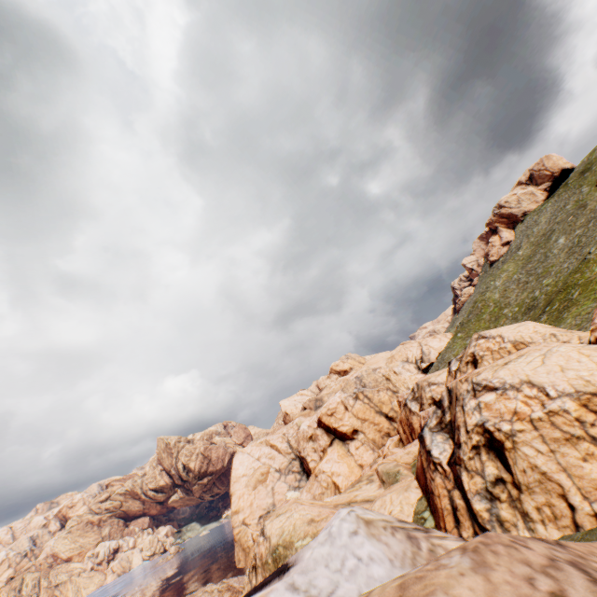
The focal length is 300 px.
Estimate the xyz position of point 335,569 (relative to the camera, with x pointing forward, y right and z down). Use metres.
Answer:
(5.62, 0.69, 5.10)

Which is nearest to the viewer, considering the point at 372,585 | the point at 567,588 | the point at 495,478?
the point at 567,588

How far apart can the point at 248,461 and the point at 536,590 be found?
79.8m

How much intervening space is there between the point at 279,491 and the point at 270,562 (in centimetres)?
4558

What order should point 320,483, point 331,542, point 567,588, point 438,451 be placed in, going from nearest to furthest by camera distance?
1. point 567,588
2. point 331,542
3. point 438,451
4. point 320,483

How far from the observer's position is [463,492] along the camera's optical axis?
1442cm

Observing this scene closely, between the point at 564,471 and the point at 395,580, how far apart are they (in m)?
12.3

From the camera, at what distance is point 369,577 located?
541cm

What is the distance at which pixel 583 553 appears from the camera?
144 inches

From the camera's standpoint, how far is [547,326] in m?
26.4

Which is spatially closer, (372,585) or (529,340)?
(372,585)

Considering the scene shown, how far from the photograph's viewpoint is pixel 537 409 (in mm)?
12742

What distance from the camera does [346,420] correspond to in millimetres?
63406

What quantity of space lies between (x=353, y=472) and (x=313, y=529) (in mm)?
33911

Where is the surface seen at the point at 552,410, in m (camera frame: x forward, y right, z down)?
(12.22, 10.41, 4.60)

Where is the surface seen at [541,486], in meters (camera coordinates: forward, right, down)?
(11.84, 9.64, 7.46)

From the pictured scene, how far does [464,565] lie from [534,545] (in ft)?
3.87

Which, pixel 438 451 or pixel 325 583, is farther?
pixel 438 451

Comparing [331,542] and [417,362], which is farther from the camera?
[417,362]

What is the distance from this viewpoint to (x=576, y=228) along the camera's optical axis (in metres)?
61.1

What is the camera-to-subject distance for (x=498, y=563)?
3.21 metres

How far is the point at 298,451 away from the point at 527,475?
206ft

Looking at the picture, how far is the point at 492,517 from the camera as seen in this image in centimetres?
1290
